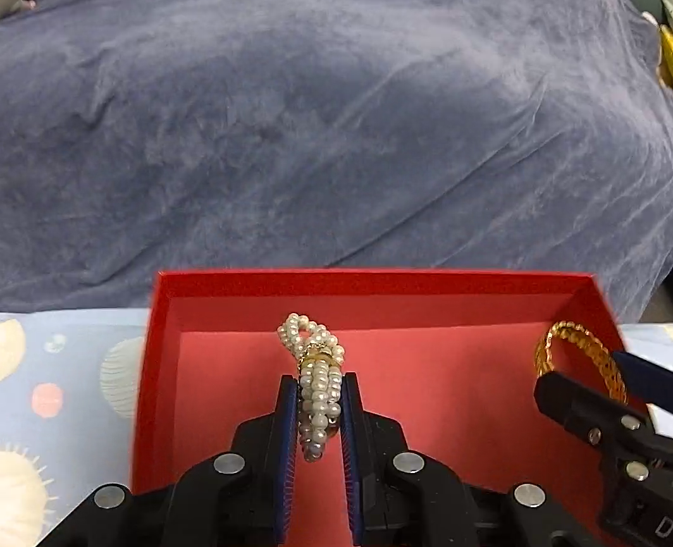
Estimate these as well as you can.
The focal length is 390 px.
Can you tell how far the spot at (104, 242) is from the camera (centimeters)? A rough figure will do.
60
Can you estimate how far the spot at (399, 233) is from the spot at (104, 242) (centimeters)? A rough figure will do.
51
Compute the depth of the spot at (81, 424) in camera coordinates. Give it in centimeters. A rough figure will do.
15
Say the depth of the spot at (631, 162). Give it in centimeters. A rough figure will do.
62
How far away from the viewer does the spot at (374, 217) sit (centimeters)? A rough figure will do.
62
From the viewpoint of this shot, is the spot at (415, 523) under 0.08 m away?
yes
